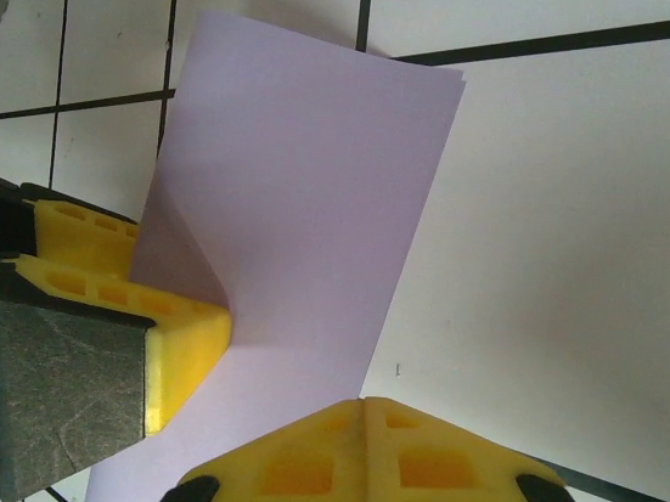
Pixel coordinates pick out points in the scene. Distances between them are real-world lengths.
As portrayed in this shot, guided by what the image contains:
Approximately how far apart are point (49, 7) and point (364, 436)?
31.0 cm

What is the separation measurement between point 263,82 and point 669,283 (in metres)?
0.127

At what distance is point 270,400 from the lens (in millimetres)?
159

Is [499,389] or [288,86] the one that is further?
[288,86]

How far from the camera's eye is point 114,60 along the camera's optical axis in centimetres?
23.1

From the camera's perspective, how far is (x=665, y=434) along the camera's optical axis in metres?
0.096

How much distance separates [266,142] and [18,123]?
0.221 m

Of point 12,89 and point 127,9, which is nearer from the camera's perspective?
point 127,9

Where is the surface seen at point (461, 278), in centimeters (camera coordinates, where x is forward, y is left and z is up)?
(12.4, -3.3, -0.7)

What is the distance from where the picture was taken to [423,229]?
0.131 m

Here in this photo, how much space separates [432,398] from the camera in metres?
0.128

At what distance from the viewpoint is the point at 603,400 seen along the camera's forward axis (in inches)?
4.06

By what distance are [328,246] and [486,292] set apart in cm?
5.0

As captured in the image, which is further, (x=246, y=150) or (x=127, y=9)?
(x=127, y=9)

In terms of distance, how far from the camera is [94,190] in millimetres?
238

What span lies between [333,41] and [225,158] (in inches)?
2.03

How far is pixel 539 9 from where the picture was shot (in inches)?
4.48

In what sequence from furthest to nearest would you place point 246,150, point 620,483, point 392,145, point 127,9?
1. point 127,9
2. point 246,150
3. point 392,145
4. point 620,483

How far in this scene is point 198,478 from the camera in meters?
0.065

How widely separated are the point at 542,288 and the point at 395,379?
1.89 inches

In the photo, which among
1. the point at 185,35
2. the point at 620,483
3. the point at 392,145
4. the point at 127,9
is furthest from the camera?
the point at 127,9

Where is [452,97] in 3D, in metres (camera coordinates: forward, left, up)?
(0.127, -0.032, 0.041)

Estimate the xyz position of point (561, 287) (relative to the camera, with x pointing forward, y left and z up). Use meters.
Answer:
(0.109, -0.053, -0.008)
